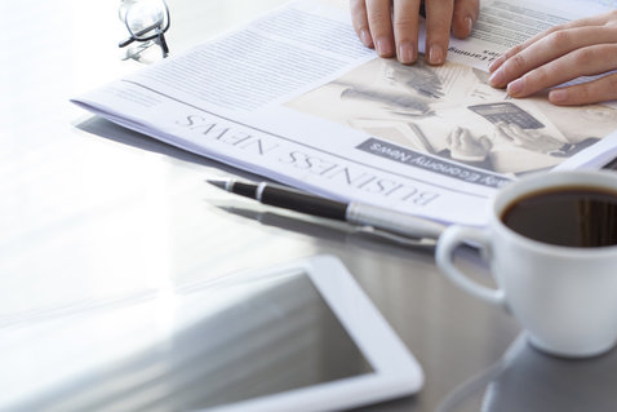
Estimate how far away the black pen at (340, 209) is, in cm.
89.5
